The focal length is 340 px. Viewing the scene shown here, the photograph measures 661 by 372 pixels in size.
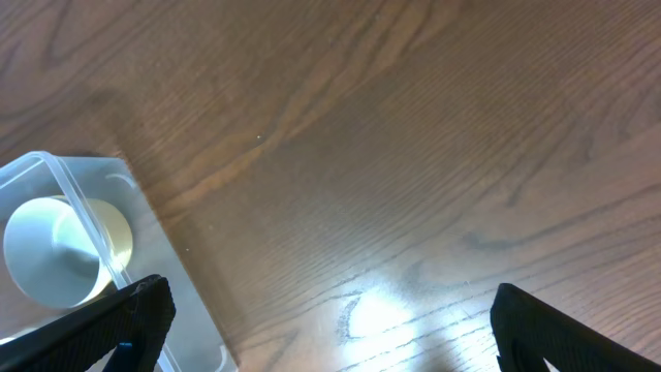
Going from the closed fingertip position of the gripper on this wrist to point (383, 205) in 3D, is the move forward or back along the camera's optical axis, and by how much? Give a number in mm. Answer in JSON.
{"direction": "forward", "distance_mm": 249}

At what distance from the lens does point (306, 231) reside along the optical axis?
14.28 inches

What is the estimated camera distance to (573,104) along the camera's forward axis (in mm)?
301

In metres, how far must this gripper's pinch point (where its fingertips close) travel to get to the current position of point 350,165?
0.257

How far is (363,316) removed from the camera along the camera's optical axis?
1.195 ft

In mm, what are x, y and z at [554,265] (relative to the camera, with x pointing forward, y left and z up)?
(322, -220, -78)

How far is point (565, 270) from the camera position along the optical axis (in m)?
0.321

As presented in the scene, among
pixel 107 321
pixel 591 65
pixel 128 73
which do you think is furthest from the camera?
pixel 128 73

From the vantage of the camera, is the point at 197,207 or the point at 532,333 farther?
the point at 197,207

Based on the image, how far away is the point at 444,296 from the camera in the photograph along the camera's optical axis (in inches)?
13.59

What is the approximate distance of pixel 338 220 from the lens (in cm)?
35.5

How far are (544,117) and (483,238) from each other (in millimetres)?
126

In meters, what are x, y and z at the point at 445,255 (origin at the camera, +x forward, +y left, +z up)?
(0.340, -0.120, -0.072)

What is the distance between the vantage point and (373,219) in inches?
13.70

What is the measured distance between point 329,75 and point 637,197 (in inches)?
12.07

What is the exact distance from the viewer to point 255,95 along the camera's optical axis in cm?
35.3

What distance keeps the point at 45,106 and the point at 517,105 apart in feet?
1.723

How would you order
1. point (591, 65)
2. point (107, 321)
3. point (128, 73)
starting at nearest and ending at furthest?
point (107, 321), point (591, 65), point (128, 73)

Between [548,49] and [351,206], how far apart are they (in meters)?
0.232

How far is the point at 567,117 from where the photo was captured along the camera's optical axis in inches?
11.94

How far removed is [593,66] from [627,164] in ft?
0.307

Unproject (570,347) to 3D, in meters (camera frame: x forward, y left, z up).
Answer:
(0.064, -0.047, -0.032)

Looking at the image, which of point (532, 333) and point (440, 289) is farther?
point (440, 289)

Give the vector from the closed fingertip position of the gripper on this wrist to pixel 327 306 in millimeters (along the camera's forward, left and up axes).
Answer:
(275, -1, -100)

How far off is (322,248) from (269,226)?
0.064 meters

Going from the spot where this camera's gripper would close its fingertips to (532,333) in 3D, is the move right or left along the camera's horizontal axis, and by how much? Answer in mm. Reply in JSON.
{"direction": "right", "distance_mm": 47}
